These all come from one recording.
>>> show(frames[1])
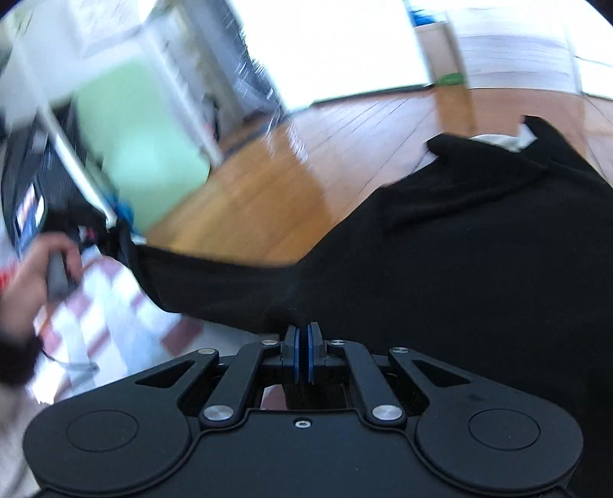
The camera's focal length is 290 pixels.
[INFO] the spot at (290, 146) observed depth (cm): 82.1
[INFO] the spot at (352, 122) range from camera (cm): 78.4
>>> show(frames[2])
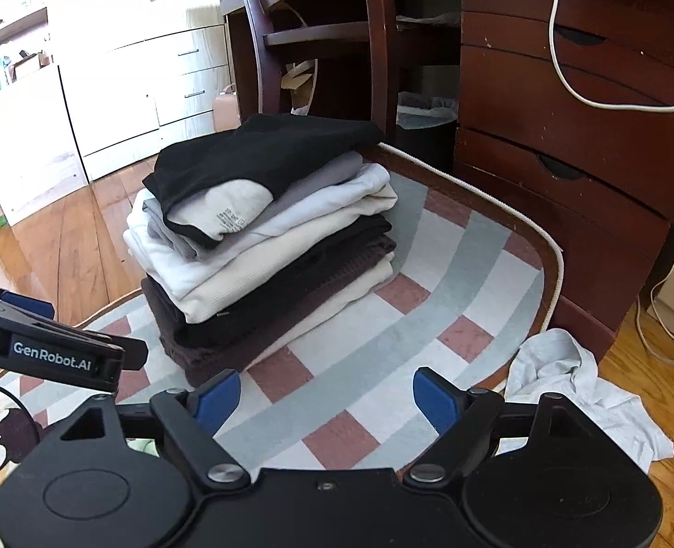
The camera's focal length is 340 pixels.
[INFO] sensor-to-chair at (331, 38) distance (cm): 45.6
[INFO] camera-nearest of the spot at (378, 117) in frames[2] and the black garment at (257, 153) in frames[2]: black garment at (257, 153) in frames[2]
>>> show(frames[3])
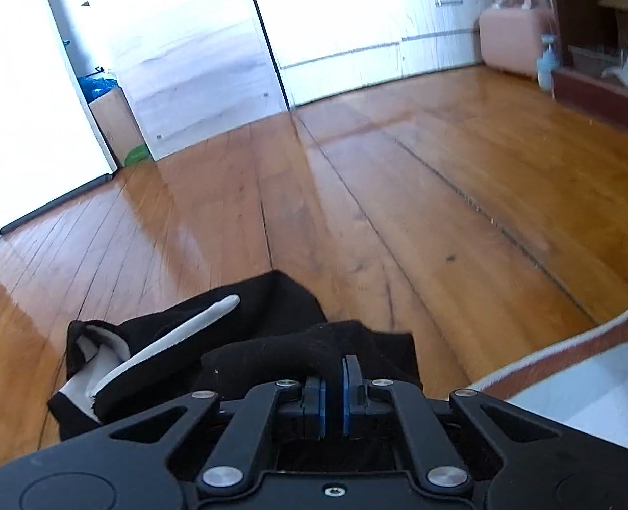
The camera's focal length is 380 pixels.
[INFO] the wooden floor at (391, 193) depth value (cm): 53.2
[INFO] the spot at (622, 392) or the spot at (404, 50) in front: spot at (622, 392)
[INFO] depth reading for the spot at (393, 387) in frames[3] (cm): 9.1
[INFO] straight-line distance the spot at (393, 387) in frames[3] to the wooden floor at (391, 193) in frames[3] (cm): 46.7
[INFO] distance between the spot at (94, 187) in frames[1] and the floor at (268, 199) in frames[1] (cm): 66.4
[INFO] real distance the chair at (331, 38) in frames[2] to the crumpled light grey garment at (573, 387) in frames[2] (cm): 61.5
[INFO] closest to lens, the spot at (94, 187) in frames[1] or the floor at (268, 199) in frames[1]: floor at (268, 199) in frames[1]
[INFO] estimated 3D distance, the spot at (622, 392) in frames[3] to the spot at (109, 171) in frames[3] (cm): 132.4
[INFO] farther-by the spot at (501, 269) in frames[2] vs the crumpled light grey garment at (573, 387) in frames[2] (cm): 10.1
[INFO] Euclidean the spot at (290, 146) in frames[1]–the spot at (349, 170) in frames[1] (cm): 38.4
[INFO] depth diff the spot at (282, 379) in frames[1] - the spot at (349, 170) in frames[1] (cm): -42.2
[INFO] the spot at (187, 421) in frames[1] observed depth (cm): 5.1
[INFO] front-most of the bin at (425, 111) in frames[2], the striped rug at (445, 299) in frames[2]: striped rug
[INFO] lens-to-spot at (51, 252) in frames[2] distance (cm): 75.3
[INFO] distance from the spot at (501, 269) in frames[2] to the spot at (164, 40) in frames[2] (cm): 147.3
